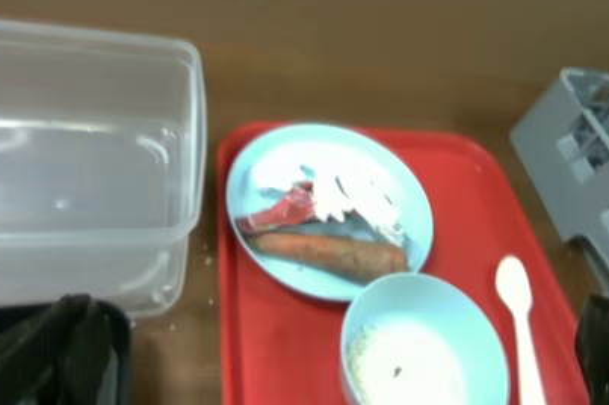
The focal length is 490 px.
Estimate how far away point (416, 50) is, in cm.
62.4
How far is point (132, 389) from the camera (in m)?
0.307
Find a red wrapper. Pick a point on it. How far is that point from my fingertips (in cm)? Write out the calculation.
Where the fingertips would meet: pixel (337, 320), depth ≈ 9.5 cm
Red wrapper: pixel (292, 212), depth ≈ 40.7 cm
Ahead = object depth - fingertip depth = 40.7 - 9.5 = 31.2 cm
Right of the fingertips ≈ -4.0 cm
Down from the fingertips ≈ 2.1 cm
Total distance = sqrt(ahead^2 + right^2 + down^2) = sqrt(31.2^2 + (-4.0)^2 + 2.1^2) = 31.5 cm
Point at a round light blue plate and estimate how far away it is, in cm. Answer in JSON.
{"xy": [313, 281], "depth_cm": 38.8}
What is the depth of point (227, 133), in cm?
47.9
